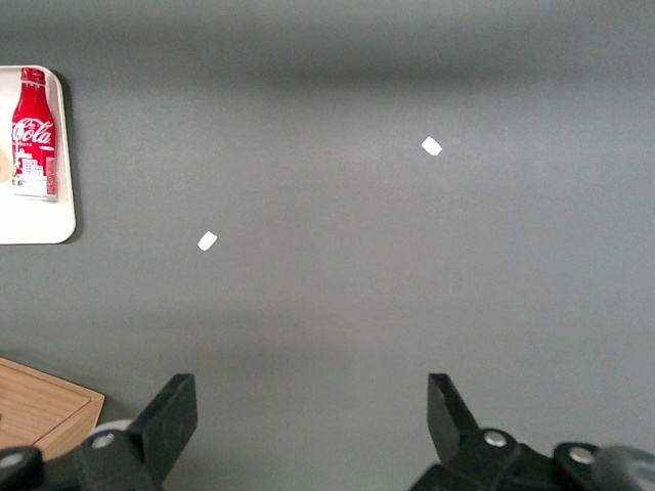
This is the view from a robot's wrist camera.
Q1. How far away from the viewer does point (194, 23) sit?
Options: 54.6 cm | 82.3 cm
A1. 54.6 cm

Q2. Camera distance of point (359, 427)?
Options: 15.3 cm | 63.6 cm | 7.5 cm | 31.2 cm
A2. 63.6 cm

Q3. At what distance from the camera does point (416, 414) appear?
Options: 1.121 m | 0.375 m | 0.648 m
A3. 0.648 m

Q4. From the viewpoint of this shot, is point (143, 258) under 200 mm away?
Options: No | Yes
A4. No

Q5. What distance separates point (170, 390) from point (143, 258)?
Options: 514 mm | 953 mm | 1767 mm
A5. 514 mm

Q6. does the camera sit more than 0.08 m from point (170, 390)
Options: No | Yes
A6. Yes

